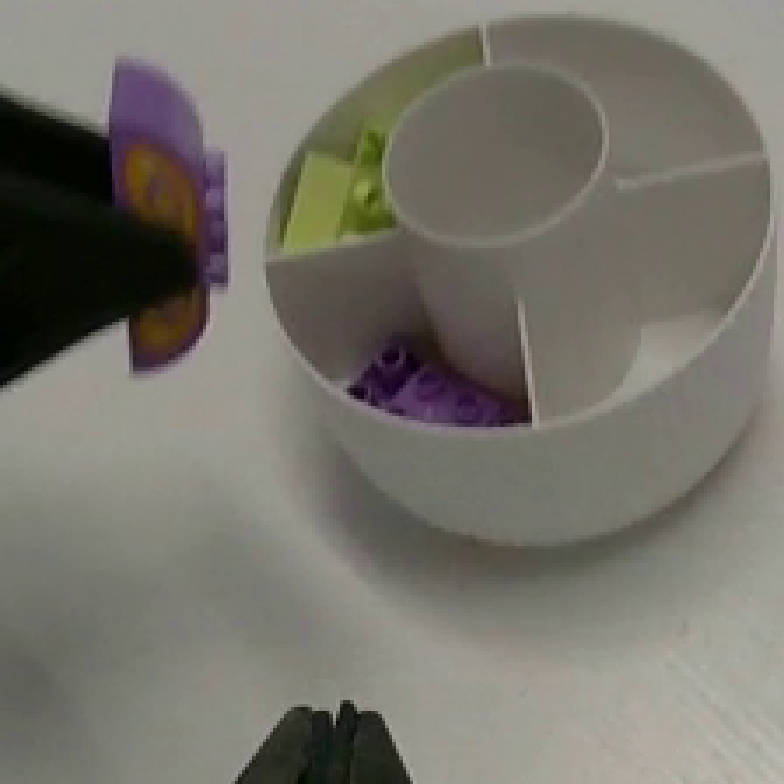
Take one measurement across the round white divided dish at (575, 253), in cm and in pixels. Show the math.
Actual size ≈ 16.1 cm
Opposite edges: (521, 19), (521, 544)
Apparent size = 544 − 19 = 525 px
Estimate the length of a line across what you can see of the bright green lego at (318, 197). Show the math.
Actual size ≈ 2.8 cm
Opposite edges: (311, 250), (325, 157)
Apparent size = √((325 − 311)² + (250 − 157)²) = 94 px
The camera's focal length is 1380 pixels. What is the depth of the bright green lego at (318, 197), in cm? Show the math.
Depth = focal length × actual size / apparent size = 1380 × 2.8 / 94 = 41.1 cm
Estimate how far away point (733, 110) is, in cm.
39.0
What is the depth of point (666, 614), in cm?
43.0
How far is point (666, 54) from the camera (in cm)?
40.3
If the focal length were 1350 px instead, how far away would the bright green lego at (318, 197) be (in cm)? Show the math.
Depth = focal length × actual size / apparent size = 1350 × 2.8 / 94 = 40.2 cm
